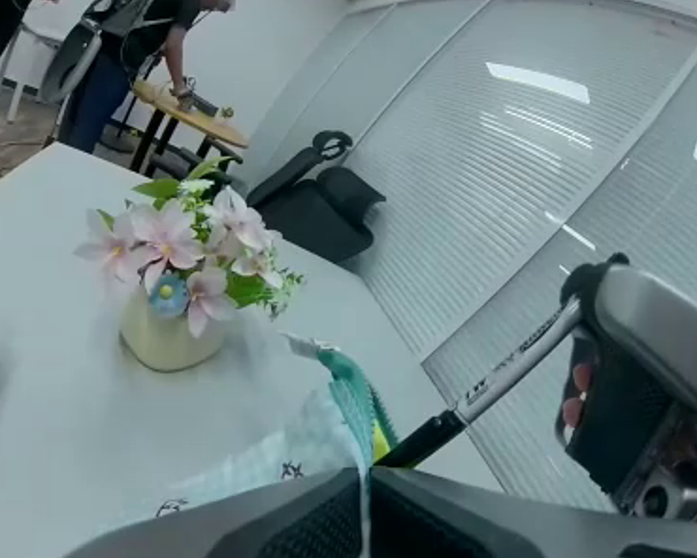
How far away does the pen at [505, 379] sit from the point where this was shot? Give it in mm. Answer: The pen at [505, 379] sits about 91 millimeters away.
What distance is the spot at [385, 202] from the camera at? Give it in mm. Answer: The camera is 1158 millimeters from the spot at [385, 202].
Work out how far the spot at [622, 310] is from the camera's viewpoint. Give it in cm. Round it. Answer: Close to 7 centimeters.
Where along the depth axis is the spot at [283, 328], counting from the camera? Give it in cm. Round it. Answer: Looks like 49 centimeters.
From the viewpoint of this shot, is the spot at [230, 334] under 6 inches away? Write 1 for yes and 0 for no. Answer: 0
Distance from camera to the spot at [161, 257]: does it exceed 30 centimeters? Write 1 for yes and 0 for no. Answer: 0
